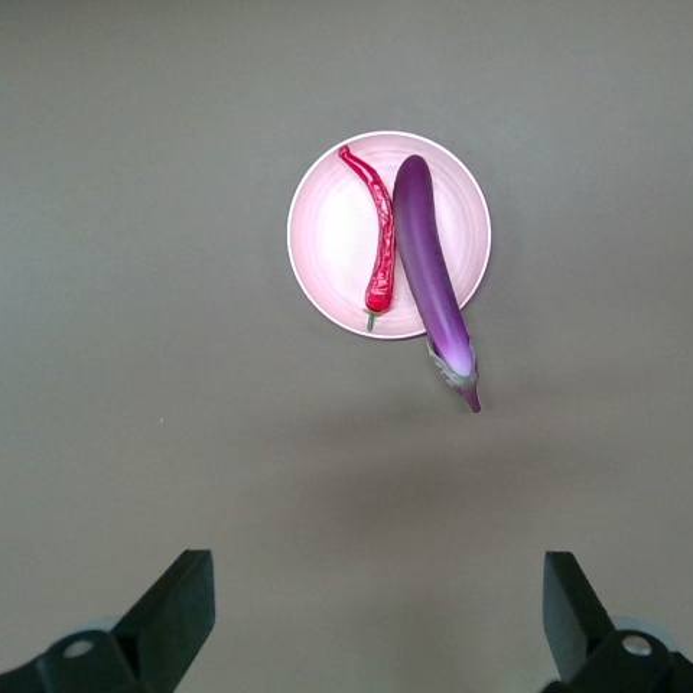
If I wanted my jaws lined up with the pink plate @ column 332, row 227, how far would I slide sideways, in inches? Left 2.9 inches
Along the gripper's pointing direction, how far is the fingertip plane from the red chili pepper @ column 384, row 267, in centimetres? About 39.7 centimetres
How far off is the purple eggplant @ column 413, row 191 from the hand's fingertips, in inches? About 16.0 inches
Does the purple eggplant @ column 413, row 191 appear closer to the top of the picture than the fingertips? Yes
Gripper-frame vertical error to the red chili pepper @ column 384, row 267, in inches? Up 4.4 inches
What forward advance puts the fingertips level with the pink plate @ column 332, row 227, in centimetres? About 40.5 centimetres
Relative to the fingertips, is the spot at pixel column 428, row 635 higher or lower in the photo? Lower
